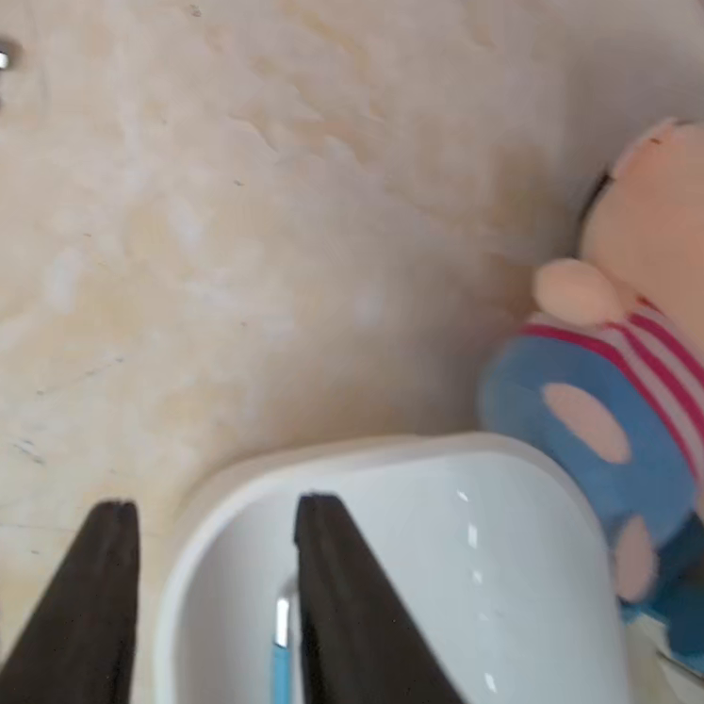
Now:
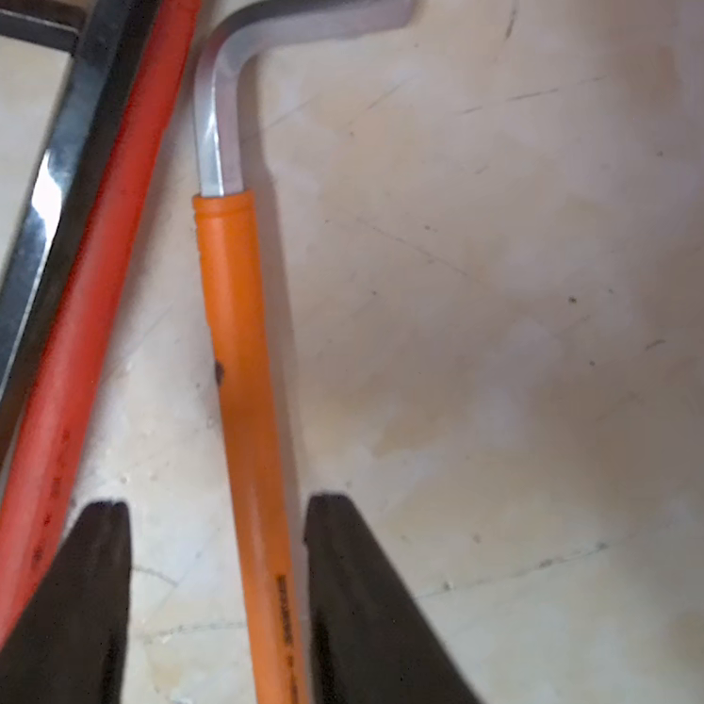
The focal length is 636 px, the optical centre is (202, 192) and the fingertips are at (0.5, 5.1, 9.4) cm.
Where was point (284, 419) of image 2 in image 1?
out of view
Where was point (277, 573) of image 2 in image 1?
out of view
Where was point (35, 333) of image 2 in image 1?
out of view
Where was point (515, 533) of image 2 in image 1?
[73, 358]
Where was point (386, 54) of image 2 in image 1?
out of view
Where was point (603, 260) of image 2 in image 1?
[100, 215]
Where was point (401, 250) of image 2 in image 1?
[0, 216]
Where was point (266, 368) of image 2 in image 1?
out of view
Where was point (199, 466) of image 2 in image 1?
out of view
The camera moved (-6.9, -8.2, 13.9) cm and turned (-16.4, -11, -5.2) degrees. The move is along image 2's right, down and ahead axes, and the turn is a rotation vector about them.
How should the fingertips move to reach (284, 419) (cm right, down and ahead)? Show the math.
Match in image 1: out of view, so can't triangulate
Depth ≈ 13.0 cm
Right of the camera ≈ 1.7 cm
Down from the camera ≈ 4.3 cm
Offset = (right, down, depth) - fingertips = (1.7, 4.3, 13.0) - (0.5, 5.1, 9.4) = (1.2, -0.8, 3.6) cm
Between the fingers? no
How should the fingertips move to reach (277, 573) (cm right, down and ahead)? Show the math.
Match in image 1: out of view, so can't triangulate
Depth ≈ 12.5 cm
Right of the camera ≈ 1.5 cm
Down from the camera ≈ 7.0 cm
Offset = (right, down, depth) - fingertips = (1.5, 7.0, 12.5) - (0.5, 5.1, 9.4) = (1.0, 1.9, 3.1) cm
Between the fingers? no
